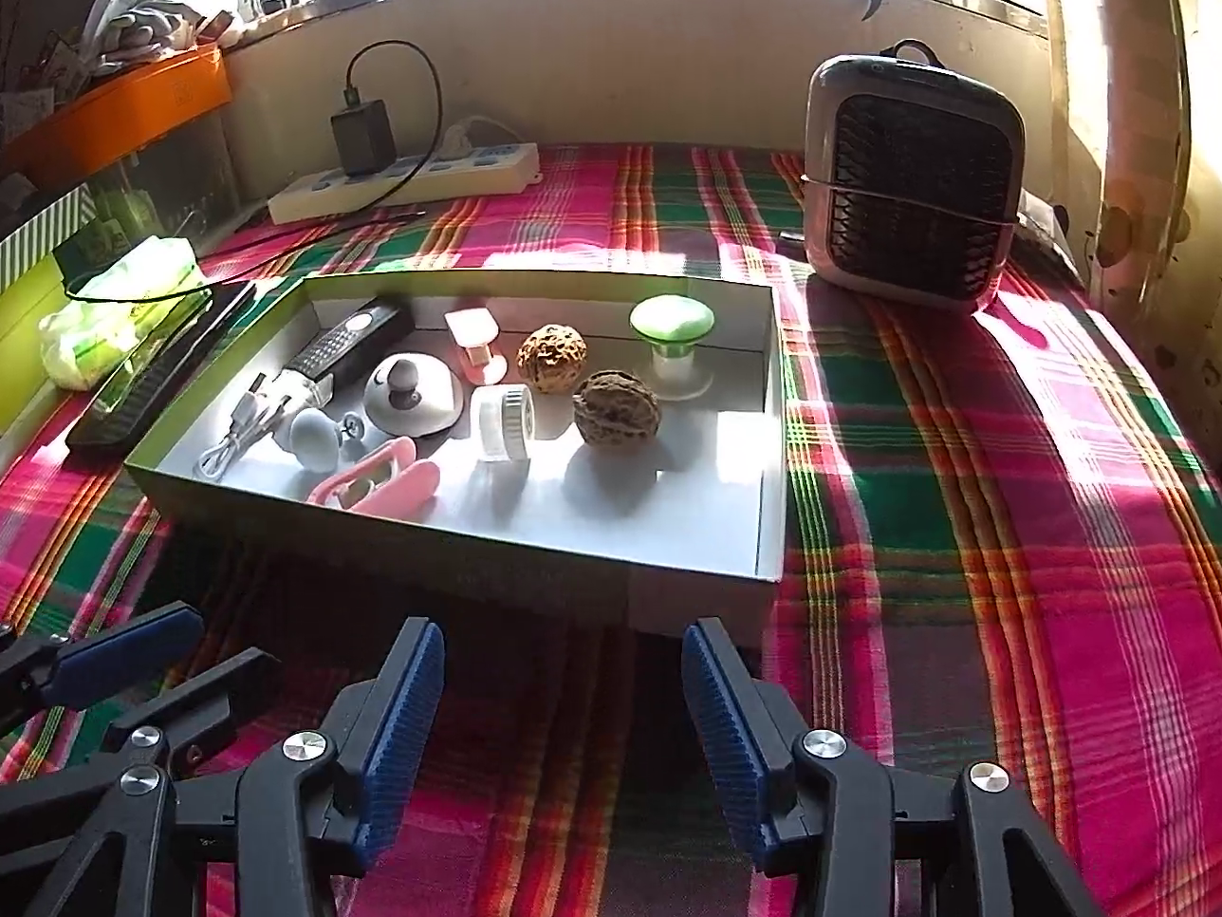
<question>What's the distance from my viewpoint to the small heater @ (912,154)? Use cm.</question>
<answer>20.8 centimeters</answer>
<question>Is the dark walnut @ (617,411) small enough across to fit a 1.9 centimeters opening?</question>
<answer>no</answer>
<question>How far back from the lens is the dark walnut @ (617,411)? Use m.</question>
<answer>0.200 meters</answer>
